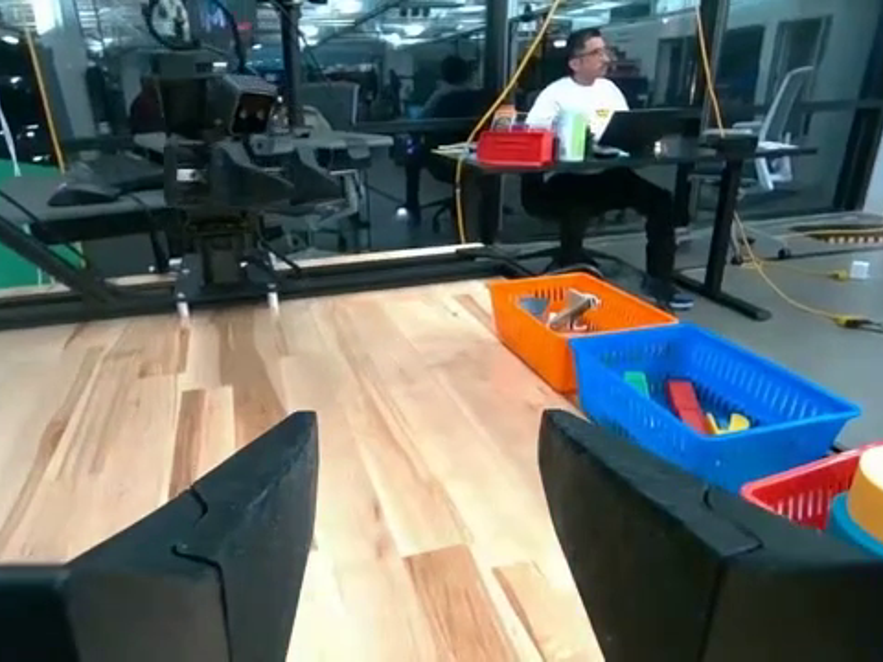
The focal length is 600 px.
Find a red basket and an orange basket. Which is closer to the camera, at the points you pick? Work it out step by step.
Red basket: at (514, 148), depth: about 250.4 cm
Orange basket: at (624, 313), depth: about 55.3 cm
Comparison: 55.3 < 250.4
Answer: orange basket
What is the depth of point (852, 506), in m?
0.27
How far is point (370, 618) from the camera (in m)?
0.29
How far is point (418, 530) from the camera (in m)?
0.35
